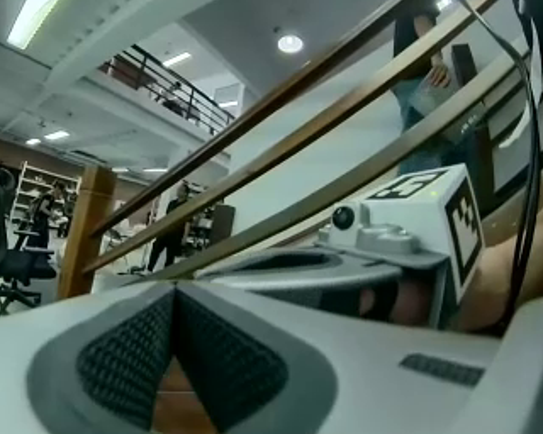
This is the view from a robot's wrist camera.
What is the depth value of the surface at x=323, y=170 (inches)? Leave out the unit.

90.5

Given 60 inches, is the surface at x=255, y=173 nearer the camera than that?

Yes.

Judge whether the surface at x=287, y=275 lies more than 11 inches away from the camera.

No.

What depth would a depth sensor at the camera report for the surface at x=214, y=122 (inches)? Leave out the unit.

203.9

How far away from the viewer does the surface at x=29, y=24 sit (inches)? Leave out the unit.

35.5

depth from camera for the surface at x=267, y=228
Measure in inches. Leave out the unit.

31.8

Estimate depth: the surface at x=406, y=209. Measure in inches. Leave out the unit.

7.0

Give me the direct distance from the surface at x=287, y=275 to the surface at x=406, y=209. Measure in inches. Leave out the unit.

3.9

